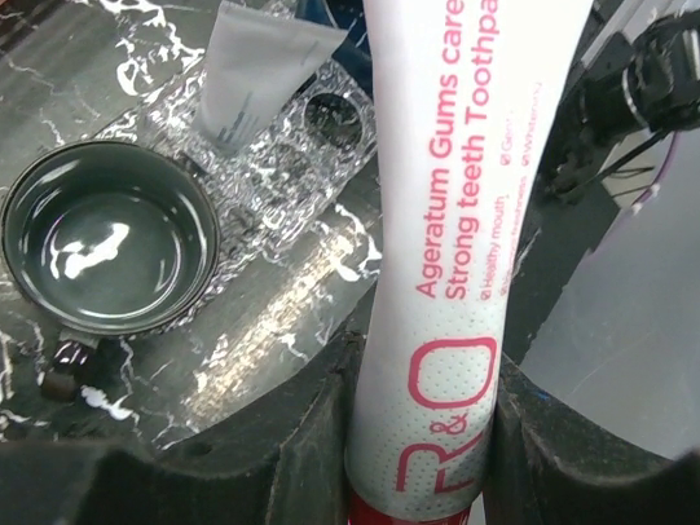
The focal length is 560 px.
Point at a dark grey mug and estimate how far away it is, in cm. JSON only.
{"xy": [109, 219], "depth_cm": 32.1}
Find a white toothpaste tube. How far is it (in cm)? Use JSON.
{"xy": [474, 22], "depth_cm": 7.0}
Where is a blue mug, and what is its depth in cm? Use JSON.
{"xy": [318, 0], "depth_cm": 32.3}
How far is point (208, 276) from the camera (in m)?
0.27
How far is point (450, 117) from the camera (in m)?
0.07
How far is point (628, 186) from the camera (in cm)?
57.0
